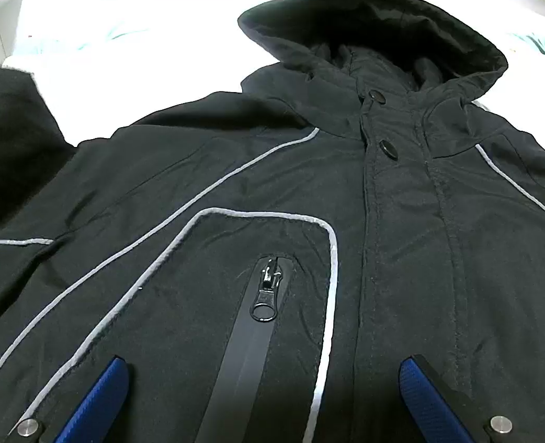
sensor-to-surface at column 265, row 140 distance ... 210 mm.
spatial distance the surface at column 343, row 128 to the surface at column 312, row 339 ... 152 mm.
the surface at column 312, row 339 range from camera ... 114 mm.
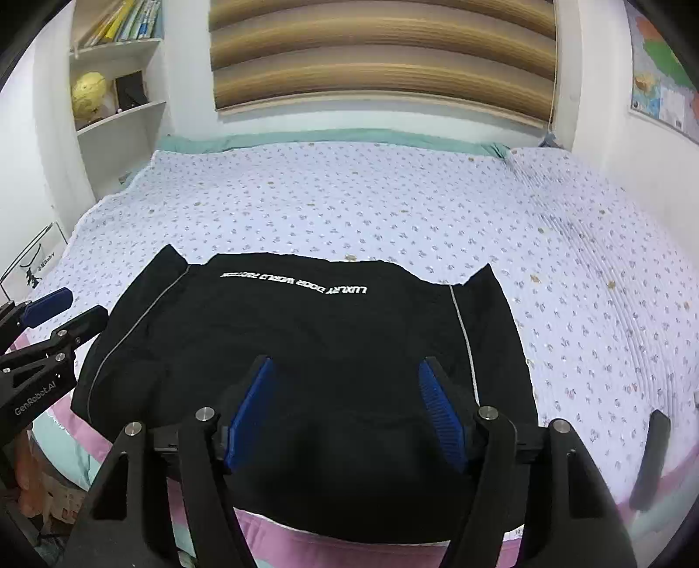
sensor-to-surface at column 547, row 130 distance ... 740 mm.
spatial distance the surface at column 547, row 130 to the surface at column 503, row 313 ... 1048 mm.
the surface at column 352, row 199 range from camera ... 634 mm.
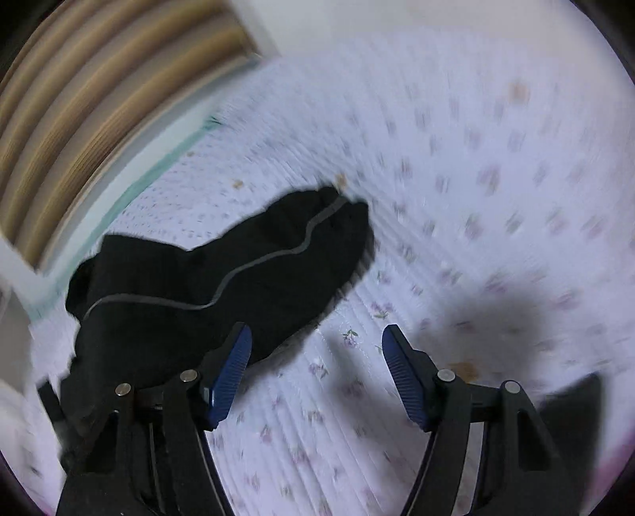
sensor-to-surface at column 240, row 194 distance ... 414 mm.
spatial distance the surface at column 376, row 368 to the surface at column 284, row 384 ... 80 mm.
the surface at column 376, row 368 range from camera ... 171 mm.
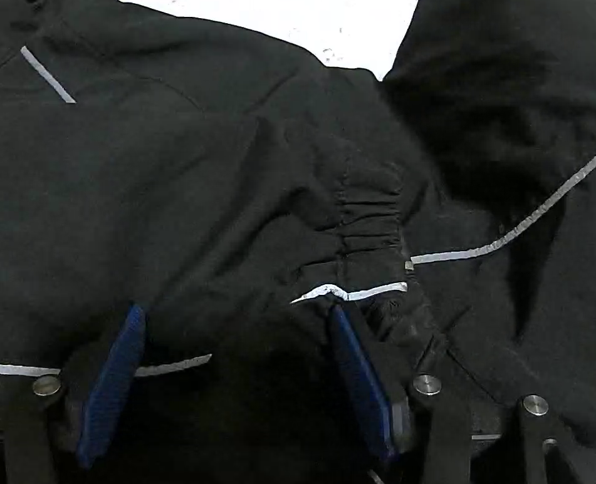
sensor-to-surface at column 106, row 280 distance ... 109 mm.
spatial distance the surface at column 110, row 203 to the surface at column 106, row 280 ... 27 mm.
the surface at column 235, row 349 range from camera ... 113 mm.
